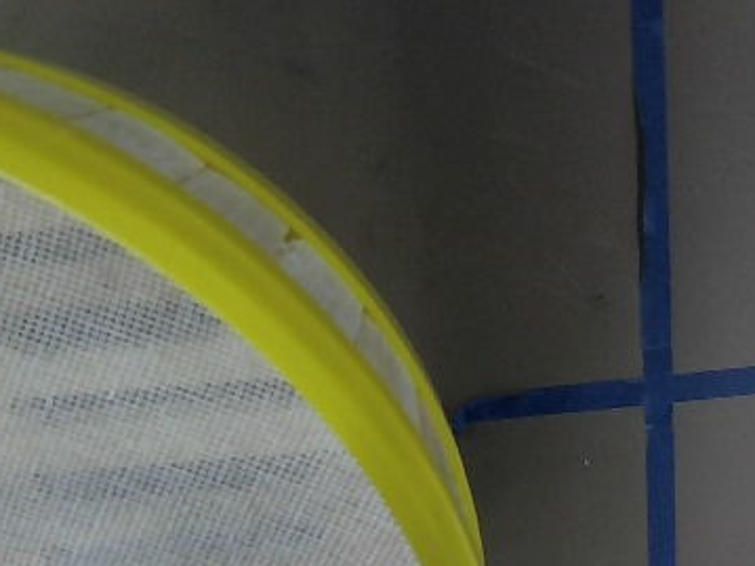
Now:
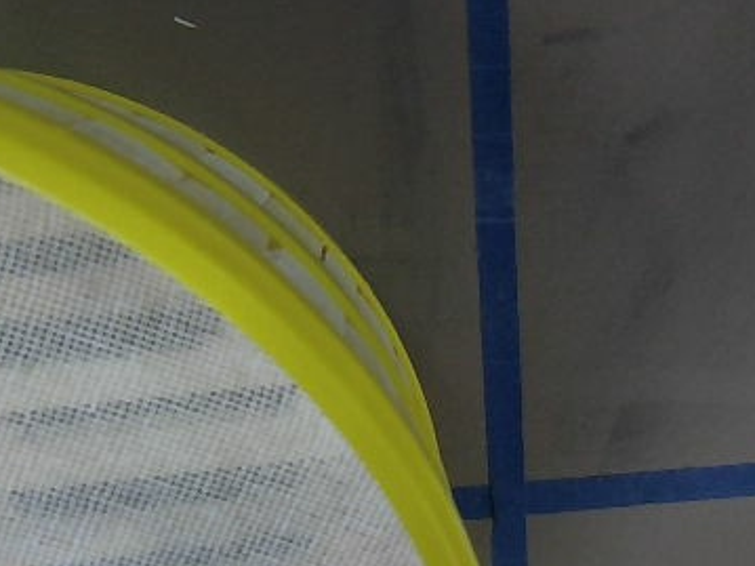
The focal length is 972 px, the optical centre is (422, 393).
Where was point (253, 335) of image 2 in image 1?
moved
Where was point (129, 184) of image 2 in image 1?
moved
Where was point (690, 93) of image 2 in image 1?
hidden
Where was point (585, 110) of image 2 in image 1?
out of view
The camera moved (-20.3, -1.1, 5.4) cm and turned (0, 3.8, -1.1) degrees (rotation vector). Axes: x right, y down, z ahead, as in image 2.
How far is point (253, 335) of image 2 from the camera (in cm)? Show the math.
Match in image 1: it moved, so can't triangulate
Depth by eye: about 13.2 cm
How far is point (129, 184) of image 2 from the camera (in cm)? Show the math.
Match in image 1: it moved, so can't triangulate
Depth by eye: about 12.9 cm
